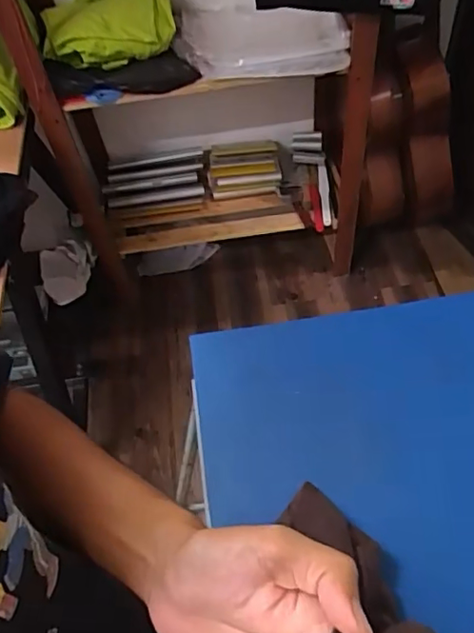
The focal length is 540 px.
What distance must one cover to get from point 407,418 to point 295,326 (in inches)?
8.66

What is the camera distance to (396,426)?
2.748ft

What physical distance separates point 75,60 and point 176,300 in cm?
97.1

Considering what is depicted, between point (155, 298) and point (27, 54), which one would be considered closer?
point (27, 54)

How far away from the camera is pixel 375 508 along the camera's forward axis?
0.840m

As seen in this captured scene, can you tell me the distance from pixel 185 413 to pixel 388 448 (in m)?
1.014

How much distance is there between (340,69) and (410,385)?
865 millimetres

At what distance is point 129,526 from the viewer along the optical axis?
312 millimetres

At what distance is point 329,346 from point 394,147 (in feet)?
3.044

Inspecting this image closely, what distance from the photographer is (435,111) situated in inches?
54.24

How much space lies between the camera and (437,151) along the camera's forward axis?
1.511m

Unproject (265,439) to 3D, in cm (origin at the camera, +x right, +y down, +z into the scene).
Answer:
(4.5, 19.9, 88.6)

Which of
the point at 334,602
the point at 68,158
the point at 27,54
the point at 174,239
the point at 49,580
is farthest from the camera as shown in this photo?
the point at 174,239

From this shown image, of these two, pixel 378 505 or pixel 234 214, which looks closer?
pixel 378 505

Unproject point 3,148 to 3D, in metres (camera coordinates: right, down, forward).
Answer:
(-0.562, -0.403, 1.301)

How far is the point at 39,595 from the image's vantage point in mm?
286

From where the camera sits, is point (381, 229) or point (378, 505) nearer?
point (378, 505)

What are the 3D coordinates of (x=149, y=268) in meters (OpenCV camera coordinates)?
(-0.329, -0.180, 2.052)

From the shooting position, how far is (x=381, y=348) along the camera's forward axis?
82.7cm

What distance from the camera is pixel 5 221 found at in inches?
41.15

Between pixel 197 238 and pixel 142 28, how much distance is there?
65.2 centimetres

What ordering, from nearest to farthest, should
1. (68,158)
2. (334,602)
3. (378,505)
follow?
1. (334,602)
2. (378,505)
3. (68,158)

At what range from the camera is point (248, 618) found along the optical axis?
25.1 cm
